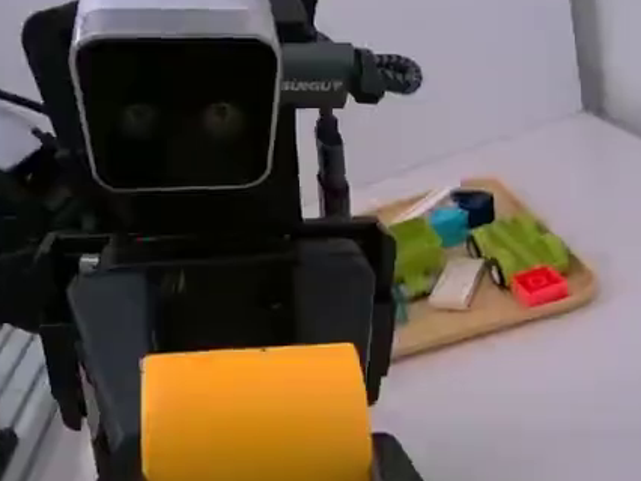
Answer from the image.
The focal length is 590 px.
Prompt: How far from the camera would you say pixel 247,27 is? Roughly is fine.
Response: 12 cm.

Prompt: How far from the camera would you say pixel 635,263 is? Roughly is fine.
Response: 52 cm.

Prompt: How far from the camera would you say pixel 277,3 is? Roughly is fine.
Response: 14 cm.

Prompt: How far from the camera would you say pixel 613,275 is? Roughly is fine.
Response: 51 cm.

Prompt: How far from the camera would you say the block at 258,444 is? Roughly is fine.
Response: 8 cm.

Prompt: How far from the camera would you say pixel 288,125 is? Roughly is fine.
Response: 15 cm.

